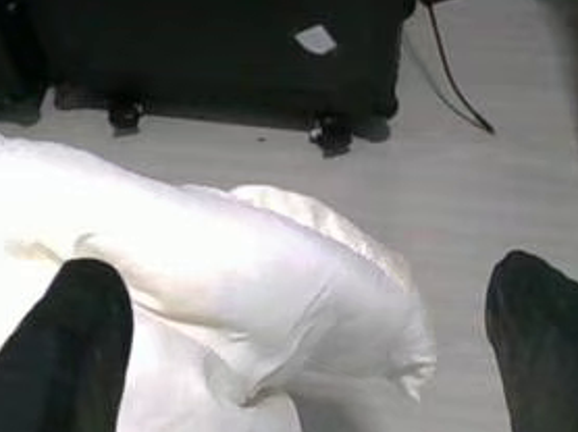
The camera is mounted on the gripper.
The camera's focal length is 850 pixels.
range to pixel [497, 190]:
1036mm.
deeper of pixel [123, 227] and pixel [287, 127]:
Pixel [287, 127].
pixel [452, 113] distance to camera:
1111mm.
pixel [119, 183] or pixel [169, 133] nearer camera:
Pixel [119, 183].
